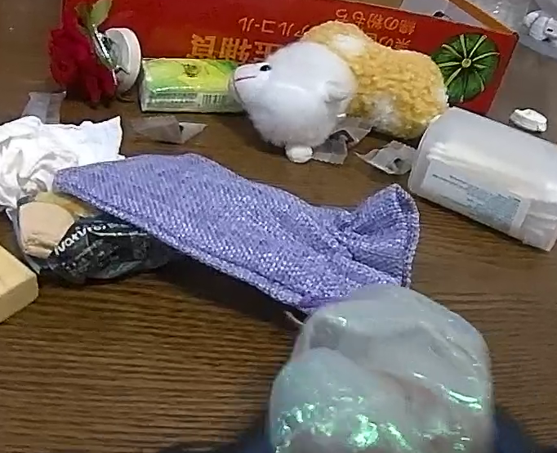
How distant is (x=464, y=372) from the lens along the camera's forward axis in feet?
0.42

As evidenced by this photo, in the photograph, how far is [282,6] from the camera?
1.255 feet

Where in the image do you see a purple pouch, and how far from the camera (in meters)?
(244, 221), 0.217 meters

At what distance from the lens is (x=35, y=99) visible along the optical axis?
0.34m

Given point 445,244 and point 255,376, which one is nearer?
point 255,376

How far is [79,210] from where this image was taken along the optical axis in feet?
0.73

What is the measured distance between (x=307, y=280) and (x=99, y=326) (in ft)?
0.25

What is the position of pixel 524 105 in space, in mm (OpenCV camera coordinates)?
(219, -112, 512)

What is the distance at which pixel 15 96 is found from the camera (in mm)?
352

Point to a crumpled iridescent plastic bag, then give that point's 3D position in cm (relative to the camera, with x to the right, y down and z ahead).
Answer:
[379,425], at (2.0, 4.0, 11.7)

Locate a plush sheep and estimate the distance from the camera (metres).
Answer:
[342, 90], 0.320 metres

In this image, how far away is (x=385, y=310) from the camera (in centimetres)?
14.3

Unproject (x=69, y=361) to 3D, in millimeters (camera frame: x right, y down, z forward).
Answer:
(-71, 43, 192)

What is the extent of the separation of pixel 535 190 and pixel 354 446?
21.1cm

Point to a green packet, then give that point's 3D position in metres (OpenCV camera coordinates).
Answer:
[183,86], at (-0.057, -0.082, 0.349)

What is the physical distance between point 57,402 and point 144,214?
0.236ft

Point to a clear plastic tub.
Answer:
[492, 188]

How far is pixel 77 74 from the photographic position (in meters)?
0.34

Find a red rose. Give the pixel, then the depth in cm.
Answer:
[77,61], 32.9 cm

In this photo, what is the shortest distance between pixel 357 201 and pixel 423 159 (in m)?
0.04

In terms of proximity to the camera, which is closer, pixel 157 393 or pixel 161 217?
pixel 157 393

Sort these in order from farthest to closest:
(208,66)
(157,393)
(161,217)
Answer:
(208,66) > (161,217) > (157,393)

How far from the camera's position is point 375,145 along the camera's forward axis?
1.205ft
